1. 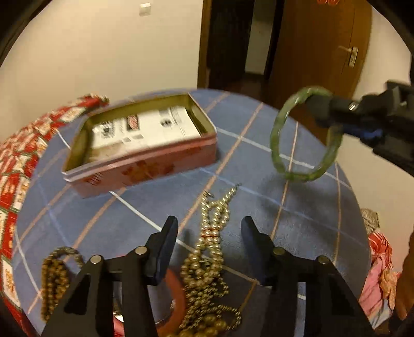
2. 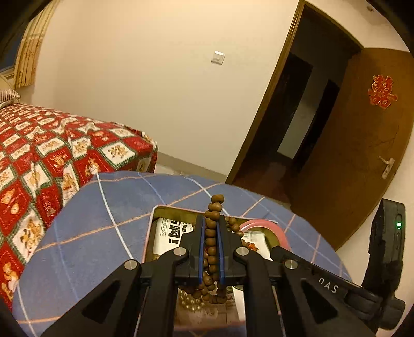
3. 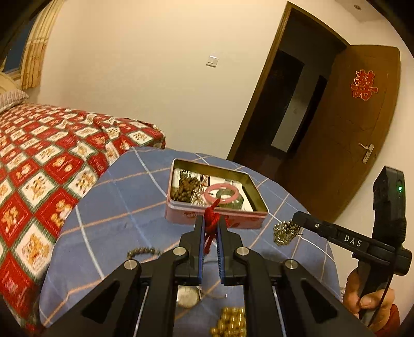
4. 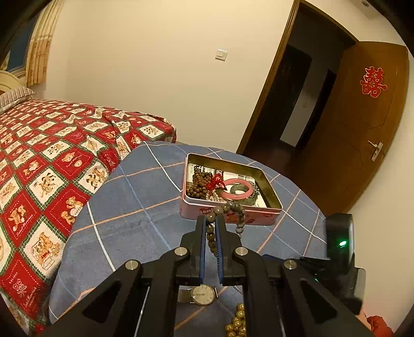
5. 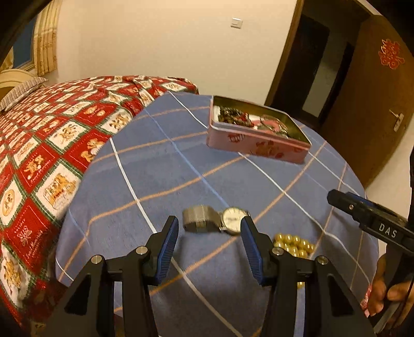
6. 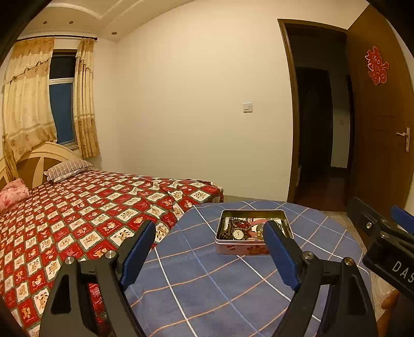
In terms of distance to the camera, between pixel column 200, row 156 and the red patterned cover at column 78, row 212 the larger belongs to pixel column 200, row 156.
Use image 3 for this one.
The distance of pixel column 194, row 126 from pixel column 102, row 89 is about 1094 mm.
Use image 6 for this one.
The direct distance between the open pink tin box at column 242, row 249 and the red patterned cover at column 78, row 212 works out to 753 mm.
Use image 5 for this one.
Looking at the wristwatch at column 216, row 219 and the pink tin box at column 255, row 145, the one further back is the pink tin box.
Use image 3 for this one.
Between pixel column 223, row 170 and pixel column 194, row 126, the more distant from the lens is pixel column 194, row 126.
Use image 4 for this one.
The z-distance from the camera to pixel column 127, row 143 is 391 mm.
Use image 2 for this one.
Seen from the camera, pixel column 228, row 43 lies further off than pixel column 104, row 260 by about 740 mm.
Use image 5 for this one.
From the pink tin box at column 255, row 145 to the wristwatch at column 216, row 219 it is 155 mm.
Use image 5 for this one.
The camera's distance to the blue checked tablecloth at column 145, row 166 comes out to 196 mm.
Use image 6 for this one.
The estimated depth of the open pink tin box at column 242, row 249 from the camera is 353 mm.
